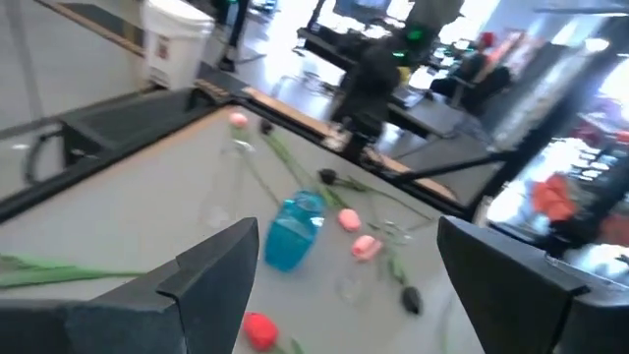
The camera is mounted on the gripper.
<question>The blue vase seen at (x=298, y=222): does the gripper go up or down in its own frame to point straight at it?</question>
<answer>For pointing at the blue vase seen at (x=298, y=222), the required vertical shift in the tool frame is down.</answer>
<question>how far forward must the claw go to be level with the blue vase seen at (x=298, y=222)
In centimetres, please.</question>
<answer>The forward distance from the fingertips along the approach axis to the blue vase seen at (x=298, y=222) is 30.1 centimetres.</answer>
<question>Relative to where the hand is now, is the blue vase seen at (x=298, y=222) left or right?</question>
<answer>To center on the blue vase seen at (x=298, y=222), the arm must translate left.</answer>
